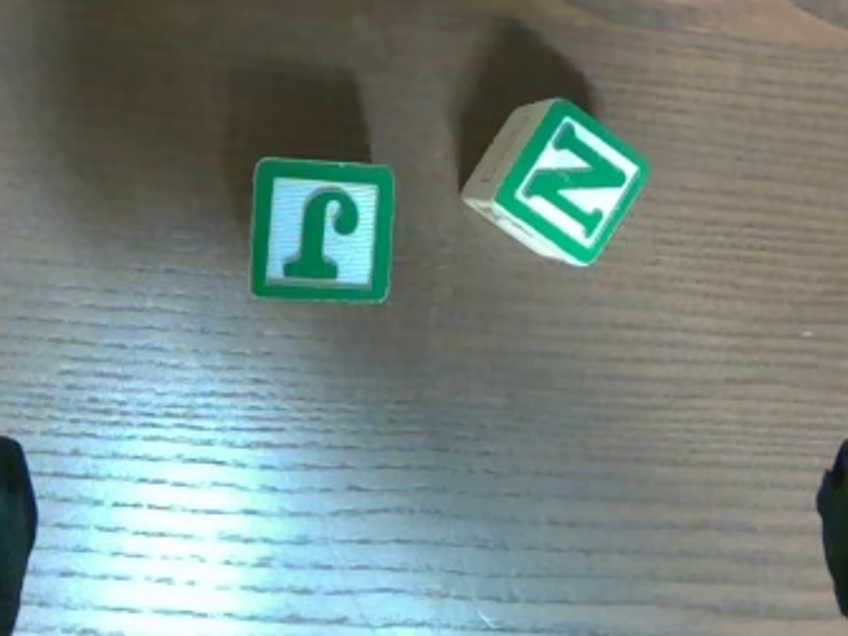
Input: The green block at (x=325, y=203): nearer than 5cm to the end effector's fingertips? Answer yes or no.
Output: No.
